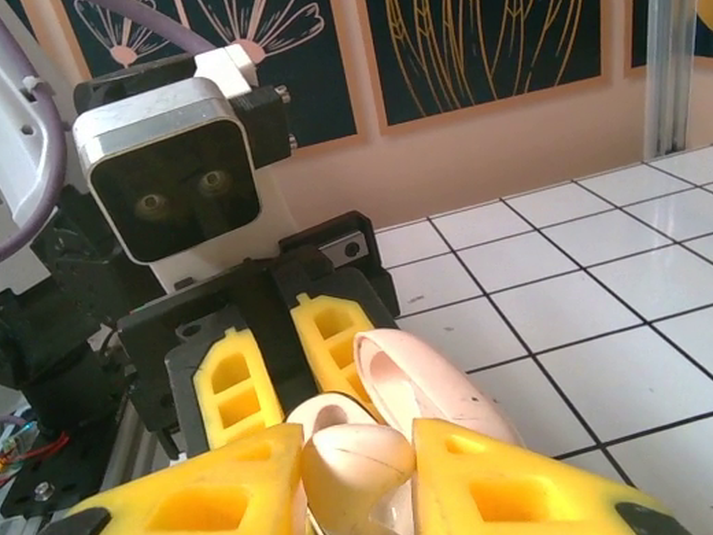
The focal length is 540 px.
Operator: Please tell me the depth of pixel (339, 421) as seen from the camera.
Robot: roughly 5.1 in
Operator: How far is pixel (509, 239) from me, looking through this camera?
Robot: roughly 24.4 in
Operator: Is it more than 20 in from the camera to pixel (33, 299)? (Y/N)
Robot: N
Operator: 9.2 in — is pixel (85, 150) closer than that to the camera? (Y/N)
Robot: Y
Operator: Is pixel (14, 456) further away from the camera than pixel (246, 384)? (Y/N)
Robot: Y
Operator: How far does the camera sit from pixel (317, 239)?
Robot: roughly 7.9 in
